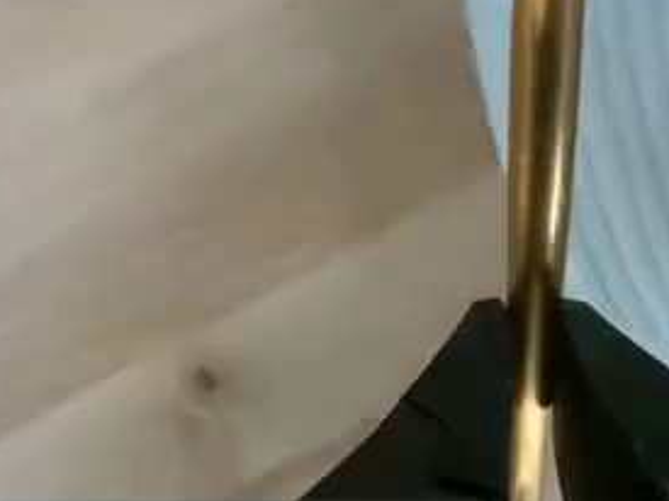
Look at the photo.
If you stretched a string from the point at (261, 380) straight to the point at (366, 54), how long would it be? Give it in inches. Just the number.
2.6
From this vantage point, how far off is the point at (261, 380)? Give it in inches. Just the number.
6.2
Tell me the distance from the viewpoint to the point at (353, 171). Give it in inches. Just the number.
5.7
